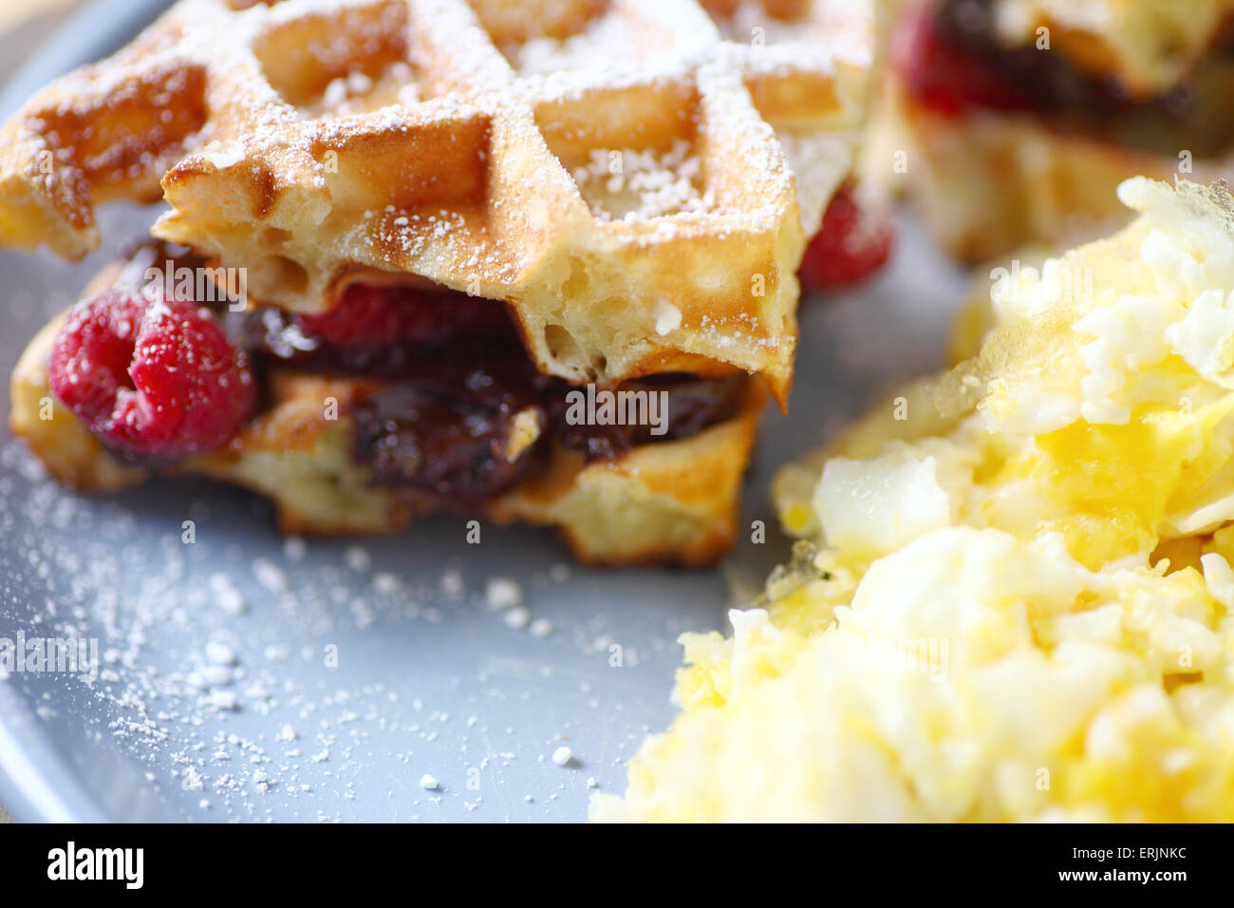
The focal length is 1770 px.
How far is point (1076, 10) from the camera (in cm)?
20.8
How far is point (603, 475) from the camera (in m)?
0.18
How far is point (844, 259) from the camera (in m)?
0.21
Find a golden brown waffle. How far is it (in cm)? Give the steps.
Pixel: (349, 498)
Opposite edges: (10, 424), (732, 504)
Span in the image = √((732 − 10)² + (504 − 424)²) = 726 px
Actual span ≈ 7.5 cm
Distance = focal length × actual span / span in the image = 1770 × 7.5 / 726 = 18.3 cm
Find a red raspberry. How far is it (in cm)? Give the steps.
Pixel: (403, 316)
Opposite edges: (300, 319), (505, 312)
Span in the image = √((505 − 300)² + (319 − 312)²) = 205 px
Actual span ≈ 2.1 cm
Distance = focal length × actual span / span in the image = 1770 × 2.1 / 205 = 18.1 cm
